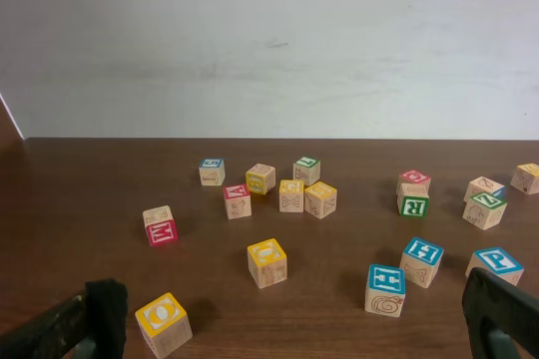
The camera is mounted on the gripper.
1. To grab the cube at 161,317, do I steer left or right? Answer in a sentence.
In the photo, the cube at 161,317 is found to the left of the gripper.
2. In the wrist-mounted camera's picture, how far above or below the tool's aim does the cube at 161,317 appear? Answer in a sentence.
The TCP, moving up or down in the tool frame to center on the cube at 161,317, needs to go 136 mm down.
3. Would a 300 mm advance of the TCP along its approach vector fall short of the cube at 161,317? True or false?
False
